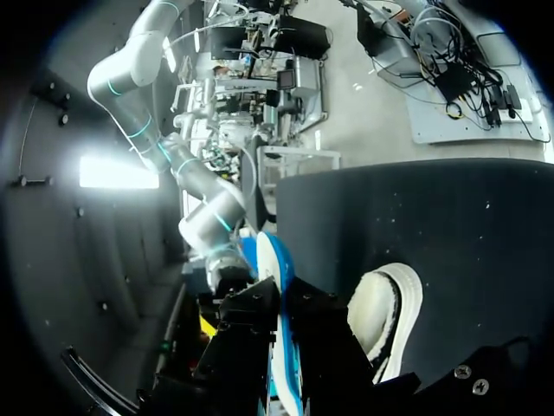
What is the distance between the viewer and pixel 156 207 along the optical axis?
3935 mm

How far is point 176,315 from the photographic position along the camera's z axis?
326.8cm

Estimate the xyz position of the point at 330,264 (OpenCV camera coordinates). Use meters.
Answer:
(0.099, 0.105, 0.359)

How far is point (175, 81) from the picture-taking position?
131.10 inches

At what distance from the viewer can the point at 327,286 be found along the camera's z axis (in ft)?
1.202

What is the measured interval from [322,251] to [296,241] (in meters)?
0.160

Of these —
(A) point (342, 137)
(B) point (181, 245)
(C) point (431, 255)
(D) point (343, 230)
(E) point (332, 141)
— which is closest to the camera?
(C) point (431, 255)

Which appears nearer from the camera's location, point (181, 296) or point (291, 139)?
point (291, 139)

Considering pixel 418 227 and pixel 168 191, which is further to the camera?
pixel 168 191

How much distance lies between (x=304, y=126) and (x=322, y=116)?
0.370m

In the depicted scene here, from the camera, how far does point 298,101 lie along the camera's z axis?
6.204 feet

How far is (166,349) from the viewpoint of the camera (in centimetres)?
225.4

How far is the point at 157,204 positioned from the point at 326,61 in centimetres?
472.6

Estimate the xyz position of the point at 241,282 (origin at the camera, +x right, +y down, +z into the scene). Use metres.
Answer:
(-0.066, 0.113, 0.281)

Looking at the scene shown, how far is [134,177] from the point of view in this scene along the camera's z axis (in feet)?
6.022

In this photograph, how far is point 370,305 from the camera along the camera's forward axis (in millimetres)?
172

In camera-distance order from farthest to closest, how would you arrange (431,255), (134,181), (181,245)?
(181,245) → (134,181) → (431,255)

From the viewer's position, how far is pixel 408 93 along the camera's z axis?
62.6cm

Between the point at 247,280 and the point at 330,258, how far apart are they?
17.2 centimetres

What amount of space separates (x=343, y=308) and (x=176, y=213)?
5266 mm

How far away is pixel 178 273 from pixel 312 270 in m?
5.475

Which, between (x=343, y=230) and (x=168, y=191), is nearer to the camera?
(x=343, y=230)

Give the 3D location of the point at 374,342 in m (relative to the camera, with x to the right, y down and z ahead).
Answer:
(0.106, 0.148, 0.151)
